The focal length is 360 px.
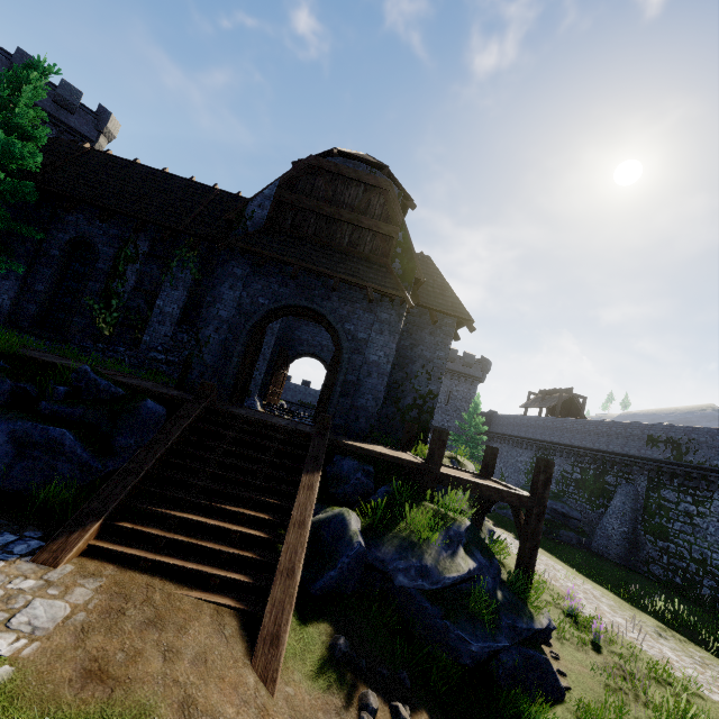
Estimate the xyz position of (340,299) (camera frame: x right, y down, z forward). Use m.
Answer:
(-0.63, -2.03, 12.16)

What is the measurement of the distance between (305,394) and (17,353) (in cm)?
4160

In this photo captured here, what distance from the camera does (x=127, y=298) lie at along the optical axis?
14.1m

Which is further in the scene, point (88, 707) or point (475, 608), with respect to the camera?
point (475, 608)

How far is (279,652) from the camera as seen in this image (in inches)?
174

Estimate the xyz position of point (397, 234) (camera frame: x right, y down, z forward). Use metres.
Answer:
(1.32, -4.40, 12.62)

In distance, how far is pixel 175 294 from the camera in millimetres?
14312

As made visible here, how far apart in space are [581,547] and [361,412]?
25.4 meters

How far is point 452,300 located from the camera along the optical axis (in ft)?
51.7

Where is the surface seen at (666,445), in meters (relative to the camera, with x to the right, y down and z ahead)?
(21.38, 5.98, 25.02)

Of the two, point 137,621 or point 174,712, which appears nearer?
point 174,712

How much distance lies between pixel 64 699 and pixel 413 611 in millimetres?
5588

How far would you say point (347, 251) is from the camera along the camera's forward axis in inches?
486

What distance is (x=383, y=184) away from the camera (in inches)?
504

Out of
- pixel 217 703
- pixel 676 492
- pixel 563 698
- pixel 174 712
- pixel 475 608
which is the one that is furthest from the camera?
pixel 676 492

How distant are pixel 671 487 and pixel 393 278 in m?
26.1

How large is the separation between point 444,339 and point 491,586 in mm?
9589

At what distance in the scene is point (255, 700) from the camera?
12.7 feet

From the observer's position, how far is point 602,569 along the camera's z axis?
22234 mm

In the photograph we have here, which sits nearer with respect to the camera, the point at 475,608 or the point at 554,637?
the point at 475,608

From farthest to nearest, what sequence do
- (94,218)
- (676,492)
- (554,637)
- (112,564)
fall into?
(676,492)
(94,218)
(554,637)
(112,564)

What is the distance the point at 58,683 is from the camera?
3.23m

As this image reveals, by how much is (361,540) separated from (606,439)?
104 feet
